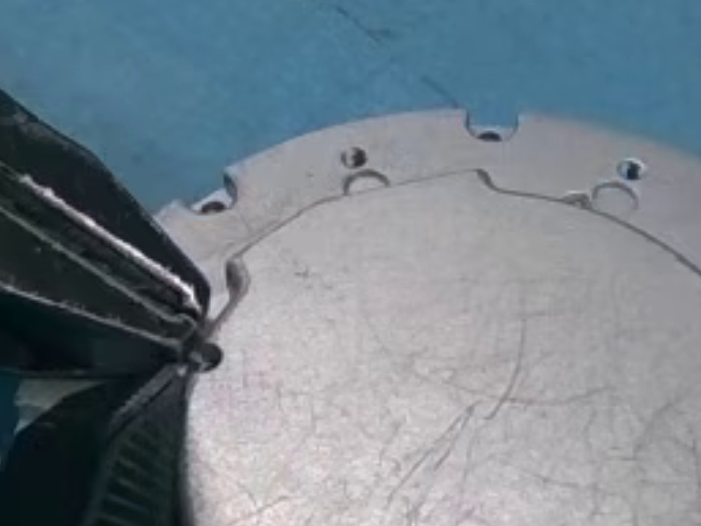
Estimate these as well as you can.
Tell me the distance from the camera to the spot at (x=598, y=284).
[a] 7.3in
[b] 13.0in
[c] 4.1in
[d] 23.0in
[c] 4.1in
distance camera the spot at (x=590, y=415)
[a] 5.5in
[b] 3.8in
[b] 3.8in
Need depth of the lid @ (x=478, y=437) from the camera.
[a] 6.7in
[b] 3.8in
[b] 3.8in
